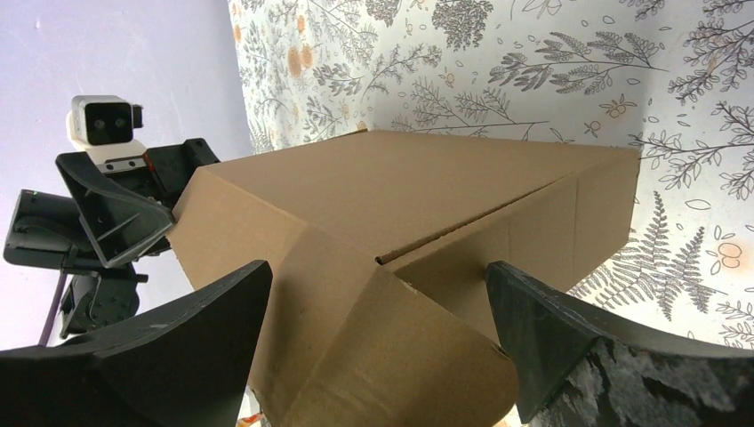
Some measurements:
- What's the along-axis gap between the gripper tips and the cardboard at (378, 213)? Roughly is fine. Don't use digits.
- Twenty millimetres
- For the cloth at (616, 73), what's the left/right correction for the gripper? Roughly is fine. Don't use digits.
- Right by one hundred thirty-five millimetres
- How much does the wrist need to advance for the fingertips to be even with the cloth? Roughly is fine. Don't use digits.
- One hundred twenty millimetres
